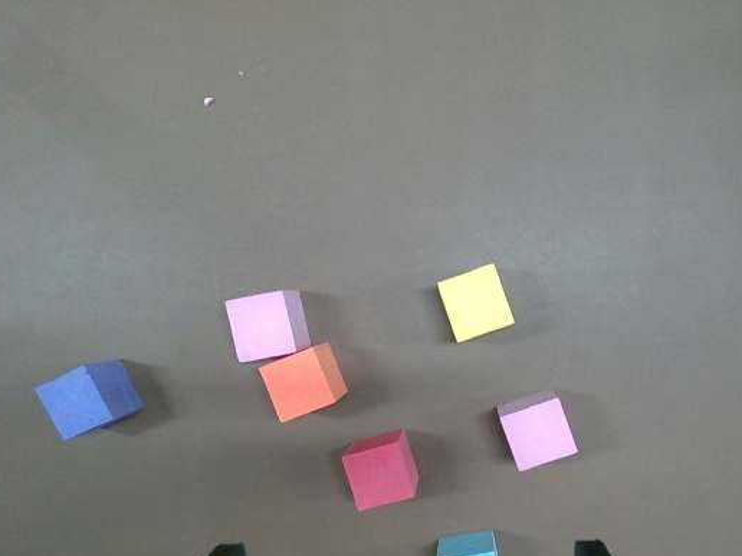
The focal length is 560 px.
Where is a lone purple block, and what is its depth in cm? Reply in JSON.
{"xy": [88, 398], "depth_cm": 55.5}
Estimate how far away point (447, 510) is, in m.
0.618
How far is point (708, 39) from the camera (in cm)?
56.6
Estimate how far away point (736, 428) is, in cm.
59.7
